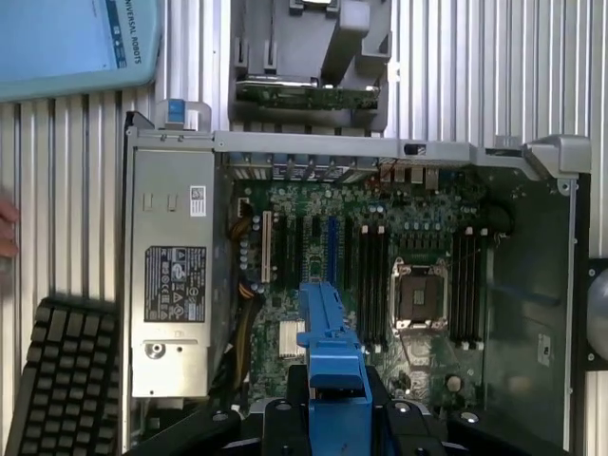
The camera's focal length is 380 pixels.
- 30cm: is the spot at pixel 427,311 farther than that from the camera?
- yes
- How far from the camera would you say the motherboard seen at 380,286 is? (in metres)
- 0.480m
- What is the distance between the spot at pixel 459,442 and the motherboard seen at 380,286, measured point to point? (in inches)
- 15.0in
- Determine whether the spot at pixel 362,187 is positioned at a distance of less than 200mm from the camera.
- no
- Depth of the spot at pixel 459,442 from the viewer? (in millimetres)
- 104mm
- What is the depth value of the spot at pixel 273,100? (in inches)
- 17.4in
